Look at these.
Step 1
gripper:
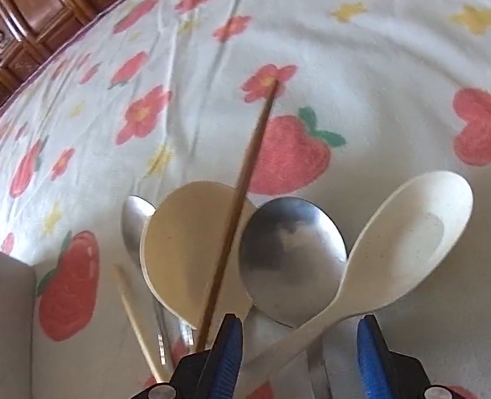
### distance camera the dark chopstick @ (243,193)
0.160 metres

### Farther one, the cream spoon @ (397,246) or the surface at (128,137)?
the surface at (128,137)

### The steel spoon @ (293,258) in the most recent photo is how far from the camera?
0.133 metres

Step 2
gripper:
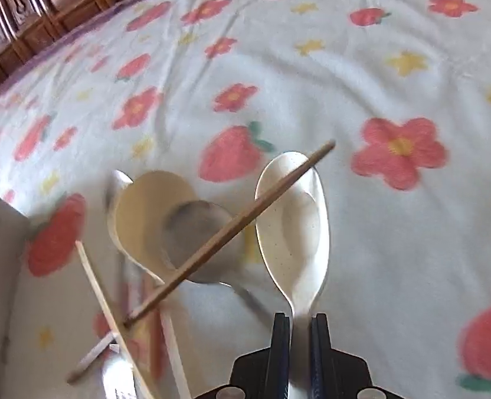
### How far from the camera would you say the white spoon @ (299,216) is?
0.143 metres

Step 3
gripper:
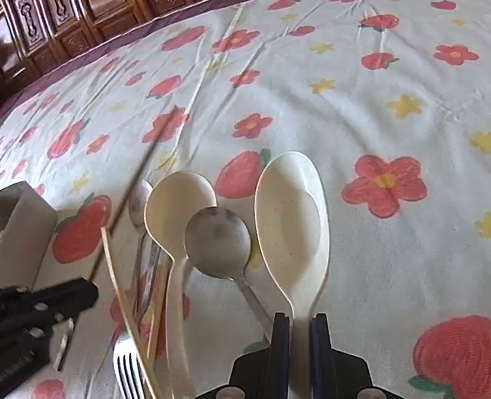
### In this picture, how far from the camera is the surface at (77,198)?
0.363 metres

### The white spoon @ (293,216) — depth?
0.145 metres

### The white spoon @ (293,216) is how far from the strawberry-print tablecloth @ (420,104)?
0.189 metres

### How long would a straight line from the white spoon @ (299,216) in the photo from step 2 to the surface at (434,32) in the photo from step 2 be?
0.213 metres

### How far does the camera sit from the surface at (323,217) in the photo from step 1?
0.136 metres

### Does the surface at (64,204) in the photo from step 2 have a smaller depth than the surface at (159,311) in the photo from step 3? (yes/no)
no

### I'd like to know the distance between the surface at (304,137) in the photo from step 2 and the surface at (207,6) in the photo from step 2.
0.306 metres

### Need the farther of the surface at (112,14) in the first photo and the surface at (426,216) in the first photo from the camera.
the surface at (112,14) in the first photo

